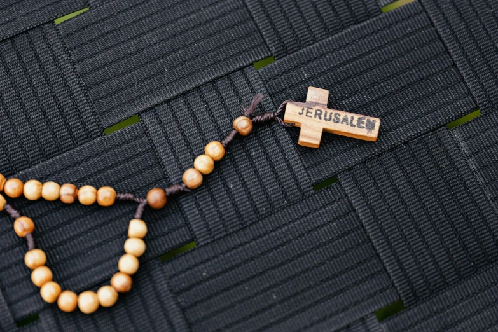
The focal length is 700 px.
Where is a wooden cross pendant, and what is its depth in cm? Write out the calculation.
Location: (327, 119)
Endpoints: (286, 110), (378, 131)
Apparent size = √((378 − 286)² + (131 − 110)²) = 94 px
Physical size ≈ 3.9 cm
Depth = focal length × physical size ÷ apparent size = 700 × 3.9 ÷ 94 = 29.0 cm
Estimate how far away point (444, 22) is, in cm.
30.7
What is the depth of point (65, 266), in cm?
28.7
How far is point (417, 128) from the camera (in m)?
0.297
